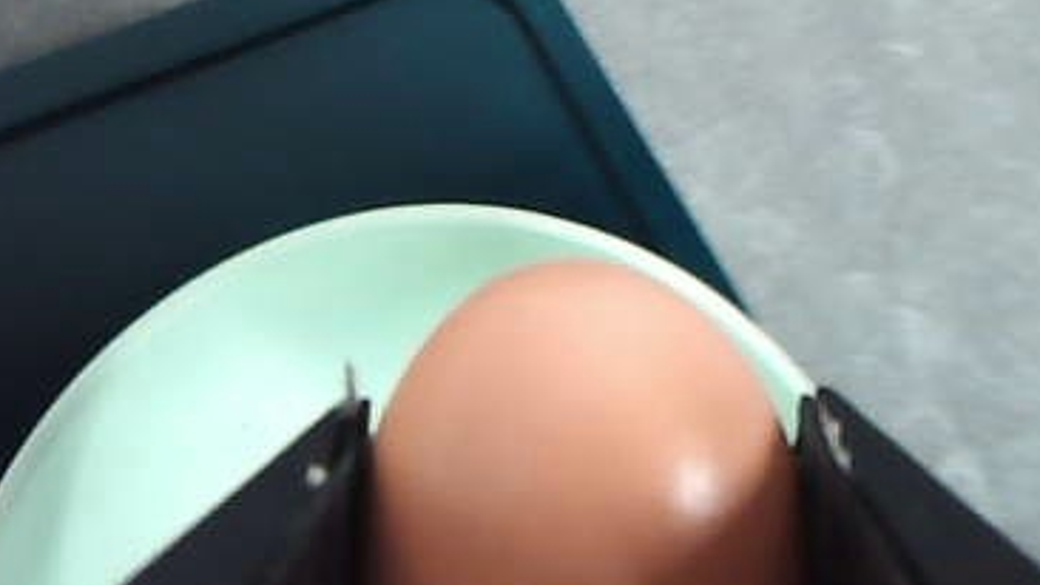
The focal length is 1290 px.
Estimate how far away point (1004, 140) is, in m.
0.317
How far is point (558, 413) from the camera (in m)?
0.106
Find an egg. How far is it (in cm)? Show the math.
Location: (581, 546)
Opposite edges: (367, 535), (797, 535)
Apparent size = 797 - 367 = 430 px
Real size ≈ 3.7 cm
Distance = focal length × real size / apparent size = 1290 × 3.7 / 430 = 11.1 cm
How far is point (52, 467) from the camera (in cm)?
18.3
